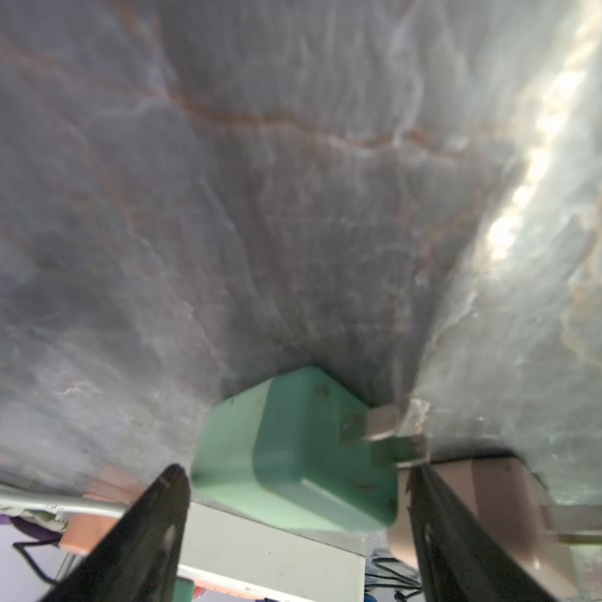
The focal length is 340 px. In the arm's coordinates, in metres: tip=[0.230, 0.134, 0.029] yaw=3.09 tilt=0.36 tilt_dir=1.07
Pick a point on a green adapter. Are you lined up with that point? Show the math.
Green adapter: pixel (285, 462)
Spot straight below the gripper: (308, 414)
Gap right in the picture ≈ -0.002 m
Gap up in the picture ≈ 0.024 m (measured in the arm's xy plane; from this camera angle, the point appears below the landing spot)
Picture right, in the arm's axes = (cos(yaw), sin(yaw)) = (cos(3.09), sin(3.09)) = (-0.999, 0.052)
Picture up, in the arm's axes = (-sin(yaw), cos(yaw)) = (-0.052, -0.999)
Move = gap right × picture right + gap up × picture up = -0.002 × (-0.999, 0.052) + 0.024 × (-0.052, -0.999) = (0.001, -0.024) m
Goal = tip + move = (0.230, 0.134) + (0.001, -0.024) = (0.231, 0.110) m
Length of the move = √(0.001² + (-0.024)²) = 0.024 m
Lined up (within 0.02 m)? 0.024 ≥ 0.02, so no
